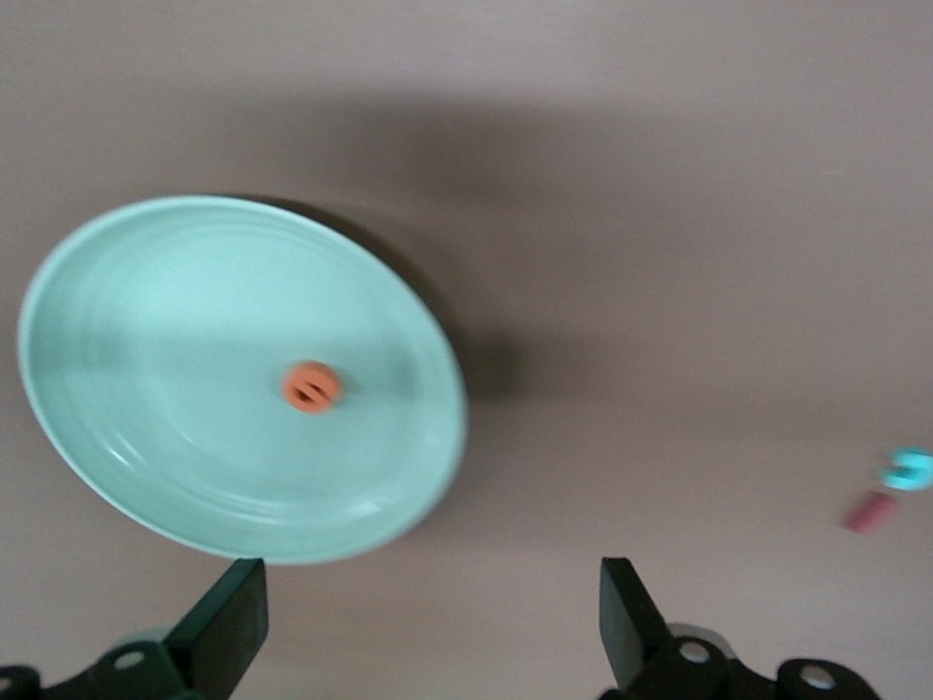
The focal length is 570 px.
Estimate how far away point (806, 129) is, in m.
0.226
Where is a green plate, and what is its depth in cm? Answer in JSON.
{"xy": [166, 321], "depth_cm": 26.1}
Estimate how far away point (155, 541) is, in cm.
33.5
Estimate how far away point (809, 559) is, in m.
0.342
